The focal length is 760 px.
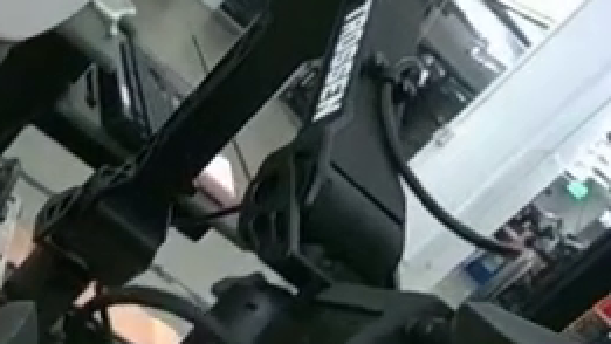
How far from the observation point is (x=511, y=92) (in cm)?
427.3

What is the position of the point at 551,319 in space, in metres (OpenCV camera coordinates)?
(0.213, 0.132, 0.709)

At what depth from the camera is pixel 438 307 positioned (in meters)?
0.29

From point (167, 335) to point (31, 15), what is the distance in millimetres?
523

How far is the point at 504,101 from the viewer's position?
4271 mm

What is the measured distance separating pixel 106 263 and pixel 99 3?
1.806 feet

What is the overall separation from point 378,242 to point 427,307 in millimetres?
78

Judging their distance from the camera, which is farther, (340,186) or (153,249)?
(153,249)

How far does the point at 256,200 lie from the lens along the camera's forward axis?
35.9 cm

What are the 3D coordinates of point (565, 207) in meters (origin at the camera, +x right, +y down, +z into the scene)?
(1.342, 0.192, 4.259)

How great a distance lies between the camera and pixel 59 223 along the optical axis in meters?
0.58

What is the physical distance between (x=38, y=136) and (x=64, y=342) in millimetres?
454

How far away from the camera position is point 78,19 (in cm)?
95.4

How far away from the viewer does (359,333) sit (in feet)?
0.91

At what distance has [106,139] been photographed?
979 mm

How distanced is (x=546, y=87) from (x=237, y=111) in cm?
385.8

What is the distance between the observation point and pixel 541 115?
4.16 metres

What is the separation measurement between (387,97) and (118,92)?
65.7cm

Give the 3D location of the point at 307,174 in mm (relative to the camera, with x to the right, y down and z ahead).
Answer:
(0, 1, 352)
